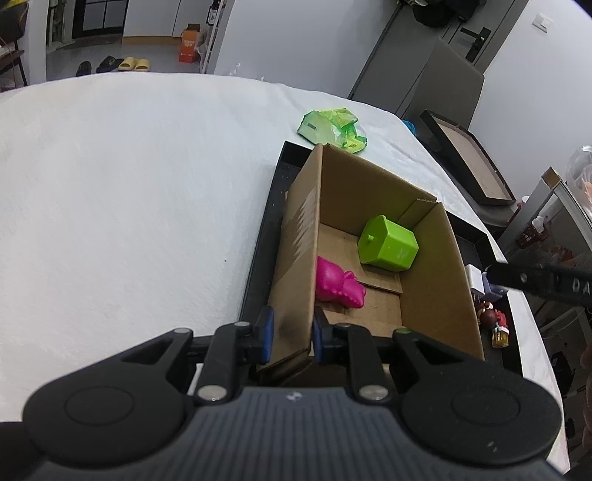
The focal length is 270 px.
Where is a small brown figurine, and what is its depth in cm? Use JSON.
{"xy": [489, 316], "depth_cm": 30.9}
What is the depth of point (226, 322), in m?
0.22
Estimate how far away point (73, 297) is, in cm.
17.6
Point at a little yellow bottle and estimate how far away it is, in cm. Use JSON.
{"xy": [499, 337], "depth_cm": 30.3}
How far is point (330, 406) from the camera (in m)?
0.05
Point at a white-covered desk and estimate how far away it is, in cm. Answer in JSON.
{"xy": [110, 184], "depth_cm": 25.8}
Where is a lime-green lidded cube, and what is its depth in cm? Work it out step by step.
Location: (388, 246)
Edges: (377, 267), (398, 224)
Size in pixels = sqrt((398 - 377)^2 + (267 - 224)^2) = 48 px
Physical size ≈ 5.1 cm
Distance = focal length * physical size / size in pixels = 270 * 5.1 / 48 = 28.7 cm
